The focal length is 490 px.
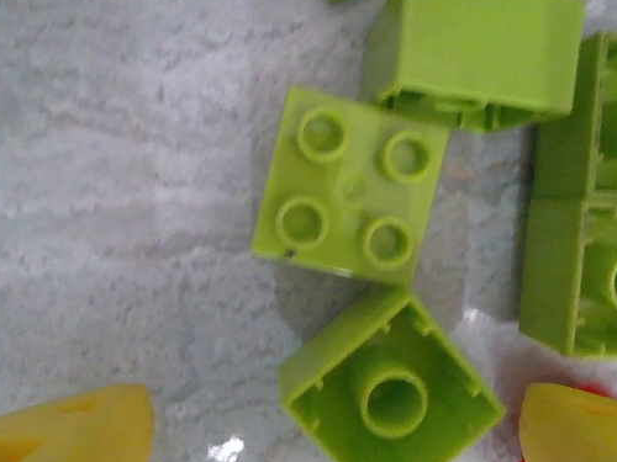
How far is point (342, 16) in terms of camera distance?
10.6 cm

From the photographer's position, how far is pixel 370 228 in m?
0.09

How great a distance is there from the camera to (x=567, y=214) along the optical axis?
96 mm

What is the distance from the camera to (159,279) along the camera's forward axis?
10.6 centimetres

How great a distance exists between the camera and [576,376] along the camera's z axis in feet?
0.39

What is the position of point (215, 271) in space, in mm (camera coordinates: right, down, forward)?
(-20, 9, 107)

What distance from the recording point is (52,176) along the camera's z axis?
0.10m

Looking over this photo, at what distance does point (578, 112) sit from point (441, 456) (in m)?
0.07

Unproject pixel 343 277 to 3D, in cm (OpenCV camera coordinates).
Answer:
(0.8, 1.1, 11.0)

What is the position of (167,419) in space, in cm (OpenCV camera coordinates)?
(-3.1, 4.2, 10.9)

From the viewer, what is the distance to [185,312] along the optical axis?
0.352 feet

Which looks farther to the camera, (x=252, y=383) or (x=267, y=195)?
(x=252, y=383)

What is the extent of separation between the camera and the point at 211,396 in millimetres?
109

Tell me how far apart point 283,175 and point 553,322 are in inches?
2.51

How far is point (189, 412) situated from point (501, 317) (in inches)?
2.98

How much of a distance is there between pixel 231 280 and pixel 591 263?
77 millimetres

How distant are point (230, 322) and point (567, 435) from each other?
6.9 cm

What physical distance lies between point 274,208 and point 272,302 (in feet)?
0.09

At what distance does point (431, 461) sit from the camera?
0.305ft

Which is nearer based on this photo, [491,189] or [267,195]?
[267,195]
